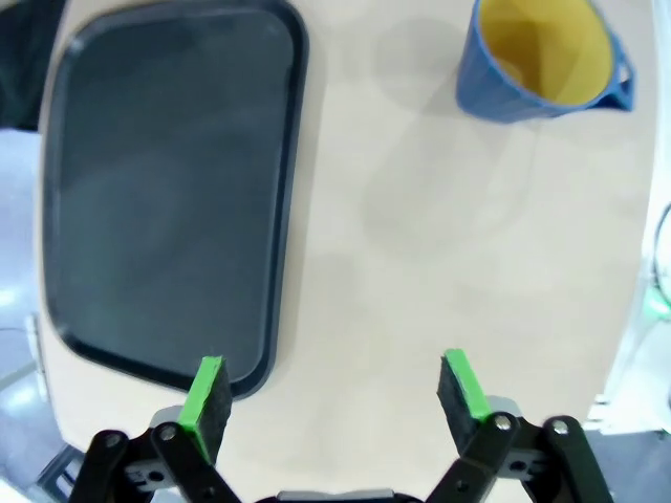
Q: How far is it from pixel (403,421) over to the dark blue mug at (540,52)?
A: The vector from pixel (403,421) to the dark blue mug at (540,52) has a length of 304mm.
Q: Say the depth of the dark blue mug at (540,52).
A: The depth at the dark blue mug at (540,52) is 196mm.
Q: i need the depth for pixel (125,106)
A: The camera sees pixel (125,106) at a depth of 280mm.
Q: depth from camera for pixel (71,161)
A: The distance between the lens and pixel (71,161) is 296mm.
Q: Report the depth value at pixel (209,75).
A: From the lens, pixel (209,75) is about 267mm away.
